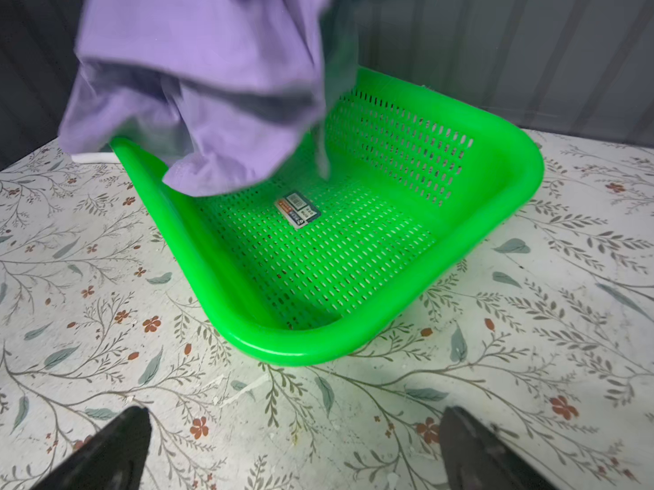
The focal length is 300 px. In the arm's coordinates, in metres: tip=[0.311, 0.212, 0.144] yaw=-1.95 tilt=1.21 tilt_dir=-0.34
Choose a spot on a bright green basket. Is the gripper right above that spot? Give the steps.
Bright green basket: at (437, 169)
Where the gripper would land: (315, 485)
Error right in the picture ≈ 0.135 m
Error up in the picture ≈ 0.224 m
Picture right, in the arm's axes = (cos(yaw), sin(yaw)) = (cos(-1.95), sin(-1.95)) = (-0.370, -0.929)
Picture up, in the arm's axes = (-sin(yaw), cos(yaw)) = (0.929, -0.370)
Move = error right × picture right + error up × picture up = 0.135 × (-0.370, -0.929) + 0.224 × (0.929, -0.370) = (0.158, -0.208) m
Target = tip + move = (0.311, 0.212) + (0.158, -0.208) = (0.469, 0.004) m
Length of the move = √(0.158² + (-0.208)²) = 0.261 m
Lined up (within 0.02 m)? 0.261 ≥ 0.02, so no
